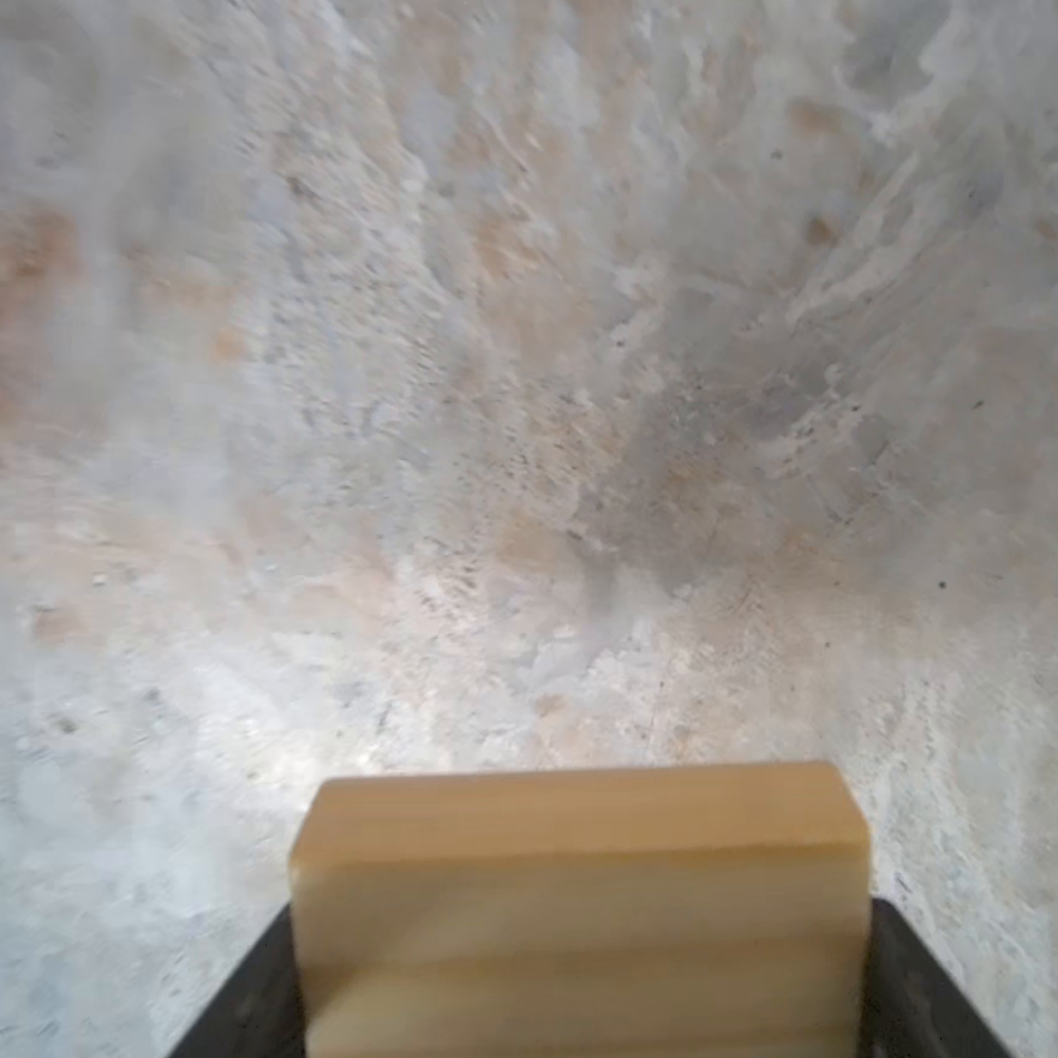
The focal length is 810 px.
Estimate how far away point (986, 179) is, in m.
0.139
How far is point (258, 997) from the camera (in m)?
0.076
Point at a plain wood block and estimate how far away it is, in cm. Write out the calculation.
Position in the image: (547, 928)
Endpoints: (296, 941), (868, 920)
Apparent size = sqrt((868 - 296)^2 + (941 - 920)^2) = 572 px
Actual size: about 5.8 cm
Depth = focal length * actual size / apparent size = 810 * 5.8 / 572 = 8.2 cm
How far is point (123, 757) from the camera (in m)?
0.155
